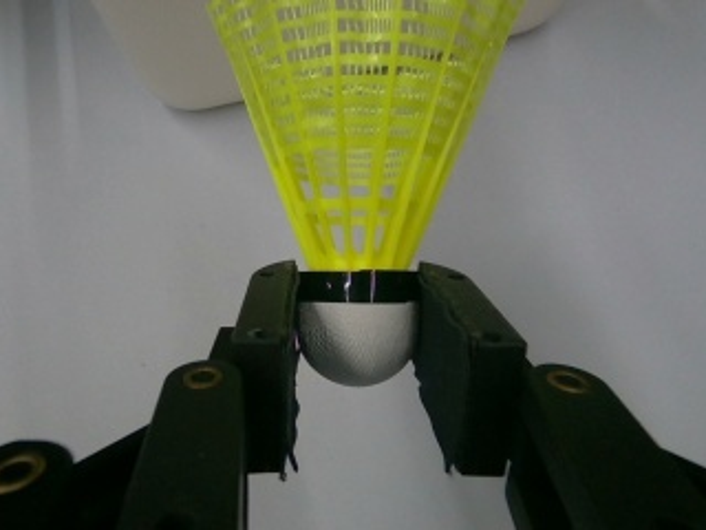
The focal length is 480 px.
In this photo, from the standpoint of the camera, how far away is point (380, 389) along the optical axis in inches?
8.40

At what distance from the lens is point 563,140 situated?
0.868 feet

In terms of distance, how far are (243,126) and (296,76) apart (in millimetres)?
203

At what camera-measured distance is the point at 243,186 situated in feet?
0.814

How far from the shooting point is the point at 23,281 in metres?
0.225

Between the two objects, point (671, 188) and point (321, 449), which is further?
point (671, 188)

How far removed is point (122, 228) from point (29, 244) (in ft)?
0.161

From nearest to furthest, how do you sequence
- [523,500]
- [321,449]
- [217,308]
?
[523,500] → [321,449] → [217,308]

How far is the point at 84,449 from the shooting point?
0.199m

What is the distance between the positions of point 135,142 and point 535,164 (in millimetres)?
215

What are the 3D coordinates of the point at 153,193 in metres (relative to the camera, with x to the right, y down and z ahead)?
(-0.106, -0.038, 0.245)

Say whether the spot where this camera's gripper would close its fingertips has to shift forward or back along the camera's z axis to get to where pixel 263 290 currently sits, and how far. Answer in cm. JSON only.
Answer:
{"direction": "back", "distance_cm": 2.4}

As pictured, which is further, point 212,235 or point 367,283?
point 212,235

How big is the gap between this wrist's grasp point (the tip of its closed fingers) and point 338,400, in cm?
11.1

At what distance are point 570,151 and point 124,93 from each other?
0.819 feet

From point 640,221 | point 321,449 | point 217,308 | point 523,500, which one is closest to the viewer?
point 523,500

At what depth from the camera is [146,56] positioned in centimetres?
21.5

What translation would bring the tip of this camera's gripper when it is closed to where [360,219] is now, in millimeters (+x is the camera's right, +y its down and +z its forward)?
(3, -14, -32)

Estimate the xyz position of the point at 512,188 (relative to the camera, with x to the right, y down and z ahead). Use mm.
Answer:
(81, -39, 253)

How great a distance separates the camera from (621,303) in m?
0.233

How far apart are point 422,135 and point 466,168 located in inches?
7.48

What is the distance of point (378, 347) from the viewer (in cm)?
8.7

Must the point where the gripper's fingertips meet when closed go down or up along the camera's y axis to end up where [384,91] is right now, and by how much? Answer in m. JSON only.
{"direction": "up", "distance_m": 0.032}

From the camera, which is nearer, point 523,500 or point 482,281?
point 523,500

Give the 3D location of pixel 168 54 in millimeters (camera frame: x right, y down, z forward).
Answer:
(-86, -98, 215)

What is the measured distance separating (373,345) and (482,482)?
0.145 m

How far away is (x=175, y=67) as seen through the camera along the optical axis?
22.3 cm
